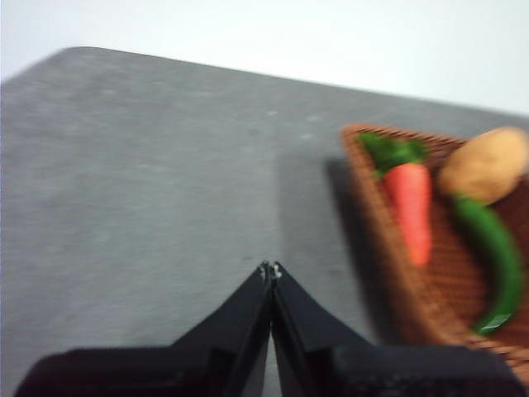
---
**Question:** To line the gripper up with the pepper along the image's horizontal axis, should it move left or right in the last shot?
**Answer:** right

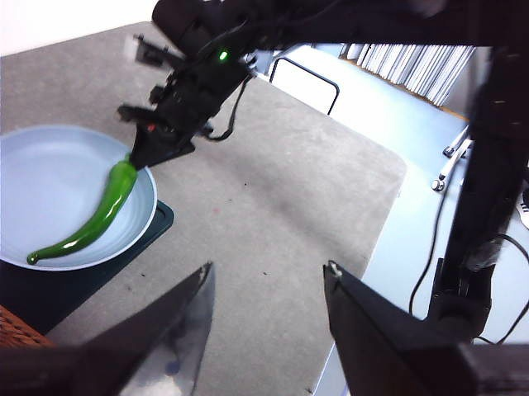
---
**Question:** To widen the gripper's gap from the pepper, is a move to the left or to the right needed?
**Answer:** right

